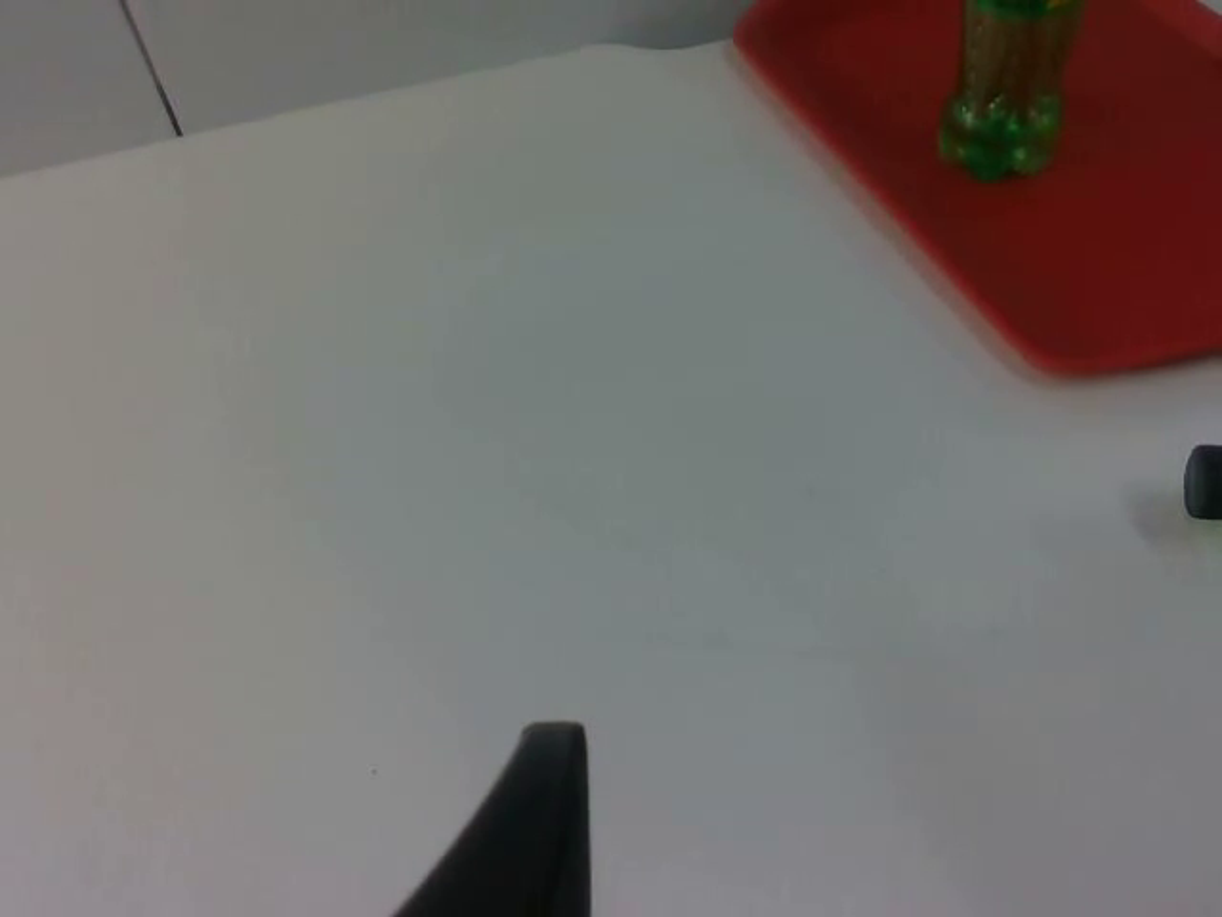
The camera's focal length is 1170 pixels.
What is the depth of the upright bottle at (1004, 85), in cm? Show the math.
Actual size: about 5.2 cm
Opposite edges: (958, 77), (1062, 96)
Size in the image = sqrt((1062 - 958)^2 + (96 - 77)^2) = 106 px
Depth = focal length * actual size / size in the image = 1170 * 5.2 / 106 = 57.4 cm
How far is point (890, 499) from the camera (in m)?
0.498
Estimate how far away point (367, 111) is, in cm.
72.5
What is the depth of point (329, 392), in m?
0.568
